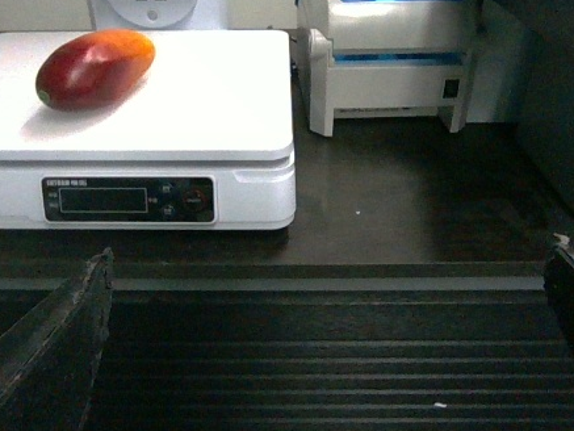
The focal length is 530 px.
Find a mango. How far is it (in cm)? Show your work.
Location: (95, 68)
Edge pixels: (35, 78), (152, 62)
Apparent size = √((152 − 35)² + (78 − 62)²) = 118 px
Physical size ≈ 10.2 cm
Distance = focal length × physical size / apparent size = 530 × 10.2 / 118 = 45.8 cm
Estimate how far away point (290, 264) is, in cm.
40.9
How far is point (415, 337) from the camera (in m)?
0.448
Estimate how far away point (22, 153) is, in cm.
39.0
